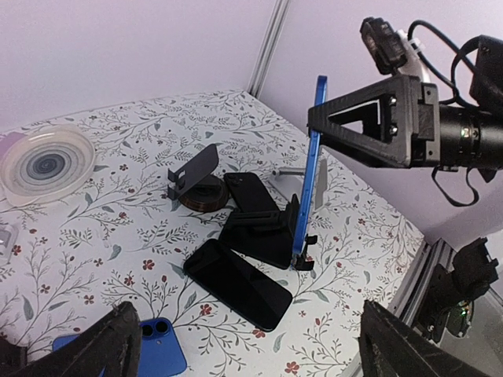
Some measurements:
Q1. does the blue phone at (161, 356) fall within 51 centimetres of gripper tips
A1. yes

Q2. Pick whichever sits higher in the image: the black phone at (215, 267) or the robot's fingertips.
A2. the black phone at (215, 267)

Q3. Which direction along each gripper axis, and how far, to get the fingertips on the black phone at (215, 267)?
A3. left 4.6 centimetres / down 16.2 centimetres / forward 20.3 centimetres

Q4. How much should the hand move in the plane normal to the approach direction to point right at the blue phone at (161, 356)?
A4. left 9.6 centimetres / down 18.6 centimetres

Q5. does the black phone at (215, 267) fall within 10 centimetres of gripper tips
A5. no

